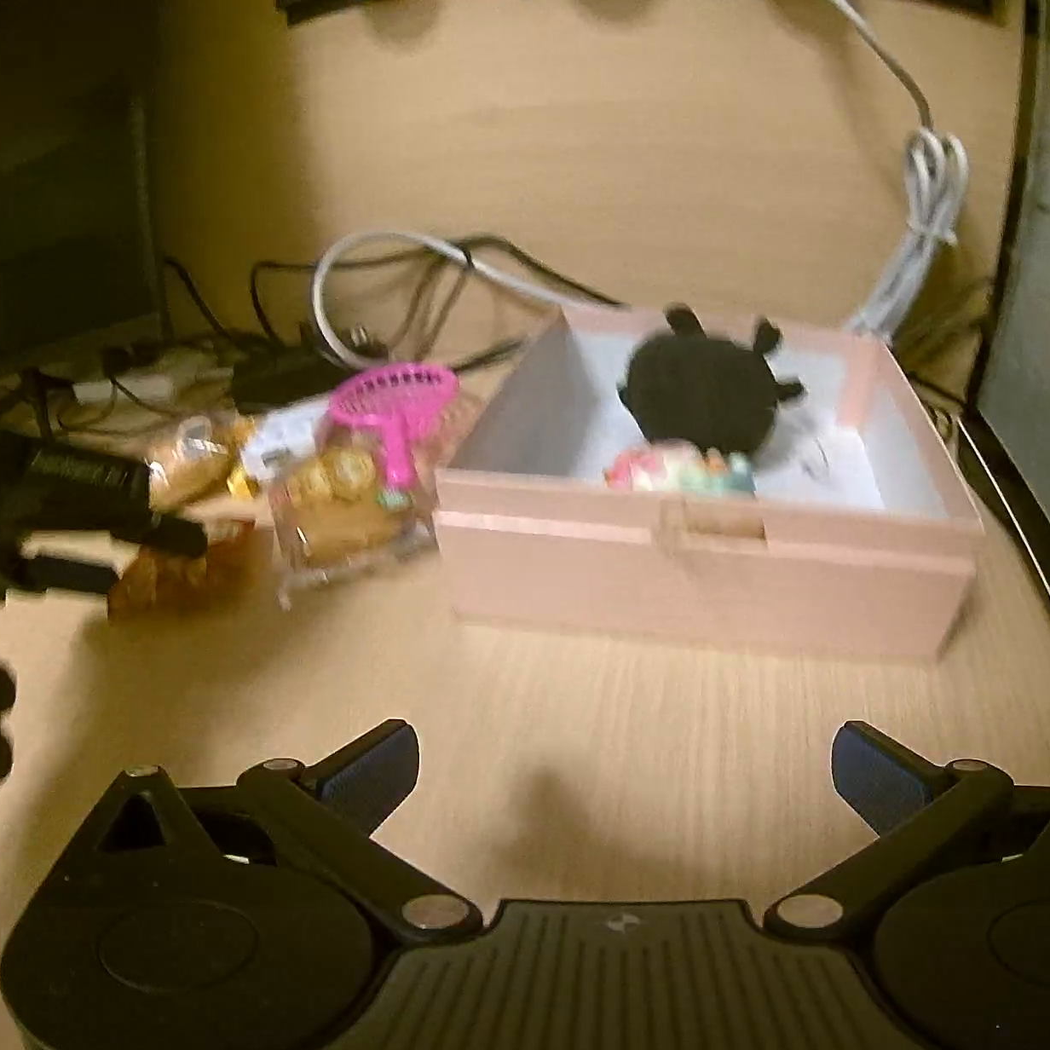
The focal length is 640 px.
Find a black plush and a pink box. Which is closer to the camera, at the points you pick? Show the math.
Black plush: at (706, 390), depth ≈ 31.3 cm
Pink box: at (853, 548), depth ≈ 20.9 cm
Depths: 20.9 < 31.3
Closer: pink box
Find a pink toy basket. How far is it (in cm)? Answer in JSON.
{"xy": [399, 401], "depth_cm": 36.1}
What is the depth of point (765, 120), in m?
0.330
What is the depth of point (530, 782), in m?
0.202
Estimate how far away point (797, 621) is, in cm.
23.0
